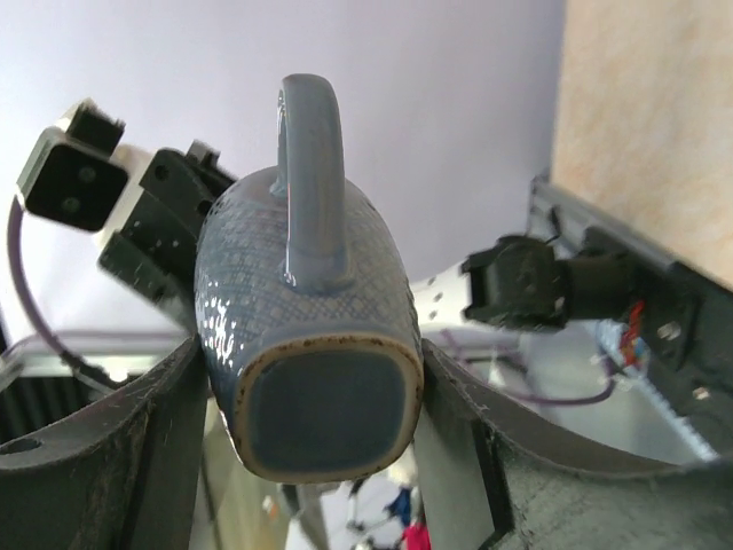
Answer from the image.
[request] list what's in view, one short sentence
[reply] A grey-blue mug, dark gripper fingers, black and white robot arm parts, purplish cables, a beige surface and a pale wall or backdrop.
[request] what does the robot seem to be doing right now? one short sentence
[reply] It's holding a mug up in its gripper.
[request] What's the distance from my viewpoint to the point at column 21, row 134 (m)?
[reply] 0.713
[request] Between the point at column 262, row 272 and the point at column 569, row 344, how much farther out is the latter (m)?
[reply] 0.536
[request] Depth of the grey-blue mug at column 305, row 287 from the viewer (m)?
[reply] 0.109
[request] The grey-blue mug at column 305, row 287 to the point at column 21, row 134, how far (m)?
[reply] 0.823
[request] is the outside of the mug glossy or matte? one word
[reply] Glossy
